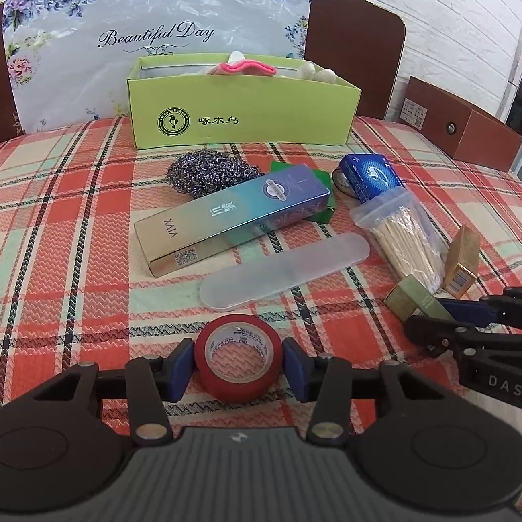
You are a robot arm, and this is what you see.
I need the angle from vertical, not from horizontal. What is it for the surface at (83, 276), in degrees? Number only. 90
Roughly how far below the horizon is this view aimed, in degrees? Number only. 47
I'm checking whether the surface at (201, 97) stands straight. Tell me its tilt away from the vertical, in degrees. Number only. 3
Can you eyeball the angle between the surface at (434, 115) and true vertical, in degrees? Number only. 1
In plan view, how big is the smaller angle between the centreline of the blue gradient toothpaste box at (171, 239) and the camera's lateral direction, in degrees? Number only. 28
